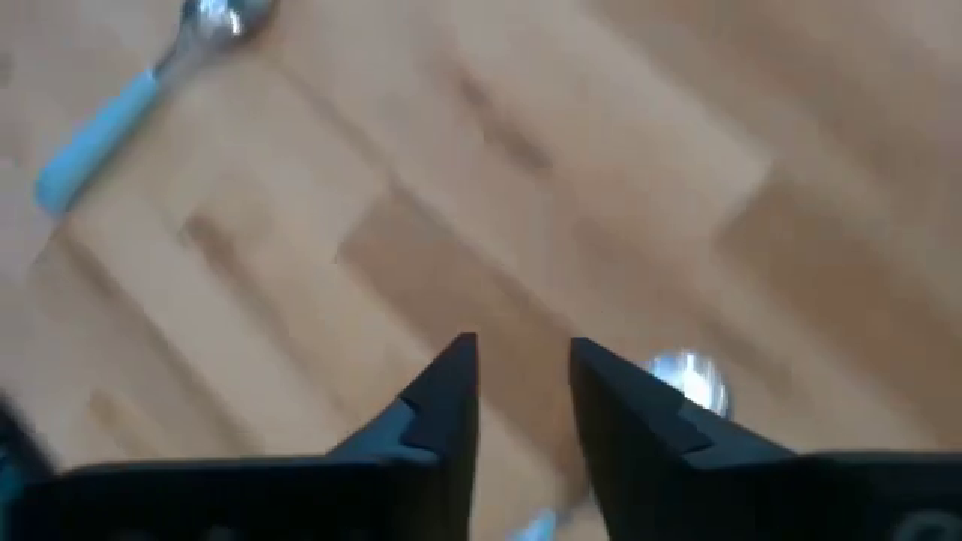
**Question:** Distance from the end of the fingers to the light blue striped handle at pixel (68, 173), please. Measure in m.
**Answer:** 0.258

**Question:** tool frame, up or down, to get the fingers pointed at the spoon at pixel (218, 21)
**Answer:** up

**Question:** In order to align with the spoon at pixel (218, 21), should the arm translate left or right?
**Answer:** left

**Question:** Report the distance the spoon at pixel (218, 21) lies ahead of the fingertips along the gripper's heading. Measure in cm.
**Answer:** 14.2

